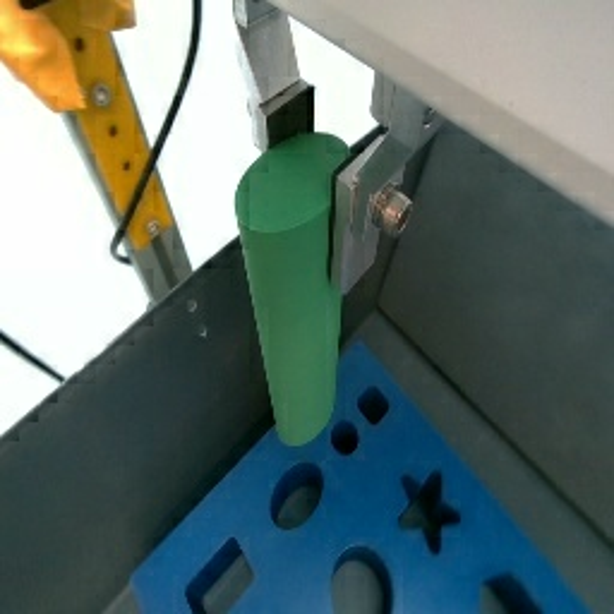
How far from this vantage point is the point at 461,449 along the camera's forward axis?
1.132 feet

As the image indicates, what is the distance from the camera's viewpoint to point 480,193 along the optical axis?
0.35 metres

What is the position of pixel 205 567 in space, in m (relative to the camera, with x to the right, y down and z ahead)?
(-0.069, 0.141, 0.268)

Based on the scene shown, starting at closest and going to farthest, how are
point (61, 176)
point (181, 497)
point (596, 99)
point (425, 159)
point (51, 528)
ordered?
point (596, 99), point (51, 528), point (181, 497), point (425, 159), point (61, 176)

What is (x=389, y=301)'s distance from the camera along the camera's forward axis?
1.336ft

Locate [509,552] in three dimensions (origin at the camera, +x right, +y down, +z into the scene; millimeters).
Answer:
(147, 130, 260)

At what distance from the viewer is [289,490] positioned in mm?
320

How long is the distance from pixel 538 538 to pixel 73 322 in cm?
50.2

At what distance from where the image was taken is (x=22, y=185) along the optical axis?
482 mm

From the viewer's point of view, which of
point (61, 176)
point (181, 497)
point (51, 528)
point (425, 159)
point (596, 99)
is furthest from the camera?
point (61, 176)

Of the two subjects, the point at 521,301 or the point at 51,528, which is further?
the point at 521,301

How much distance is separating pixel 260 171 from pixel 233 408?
0.733ft

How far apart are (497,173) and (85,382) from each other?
357mm

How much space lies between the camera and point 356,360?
33.4cm

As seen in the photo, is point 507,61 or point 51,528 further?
point 51,528

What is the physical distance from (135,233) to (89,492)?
0.463ft

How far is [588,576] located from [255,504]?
268 millimetres

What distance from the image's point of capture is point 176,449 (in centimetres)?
29.8

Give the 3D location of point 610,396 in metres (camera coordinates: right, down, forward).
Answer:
(0.248, 0.054, 0.297)

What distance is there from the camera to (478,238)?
35.1 cm

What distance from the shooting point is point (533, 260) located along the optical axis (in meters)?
0.33

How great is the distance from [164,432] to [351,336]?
0.670 ft

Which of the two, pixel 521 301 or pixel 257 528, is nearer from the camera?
pixel 257 528
